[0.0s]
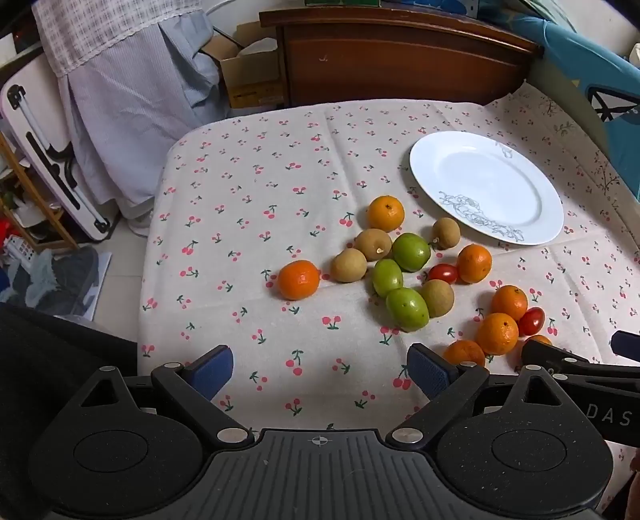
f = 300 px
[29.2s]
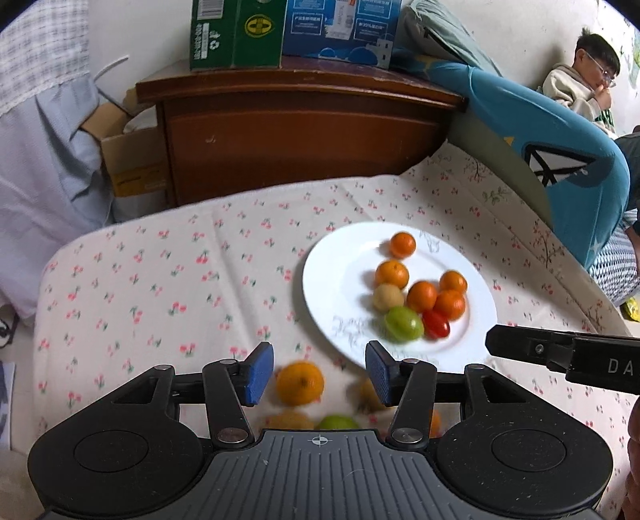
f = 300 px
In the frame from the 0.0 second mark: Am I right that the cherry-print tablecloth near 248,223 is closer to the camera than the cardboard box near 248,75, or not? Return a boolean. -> True
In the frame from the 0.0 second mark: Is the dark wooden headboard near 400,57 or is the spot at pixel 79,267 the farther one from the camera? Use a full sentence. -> For the dark wooden headboard near 400,57 versus the spot at pixel 79,267, the deeper object is the spot at pixel 79,267.
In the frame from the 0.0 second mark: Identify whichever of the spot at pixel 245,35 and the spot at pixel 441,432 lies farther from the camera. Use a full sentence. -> Checking the spot at pixel 245,35 against the spot at pixel 441,432, the farther from the camera turns out to be the spot at pixel 245,35.
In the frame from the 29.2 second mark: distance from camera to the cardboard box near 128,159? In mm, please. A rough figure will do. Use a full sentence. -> Looking through the camera, the cardboard box near 128,159 is about 431 mm away.
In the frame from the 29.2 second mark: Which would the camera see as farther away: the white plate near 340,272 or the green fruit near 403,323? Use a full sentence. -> Of the white plate near 340,272 and the green fruit near 403,323, the one with the larger depth is the white plate.
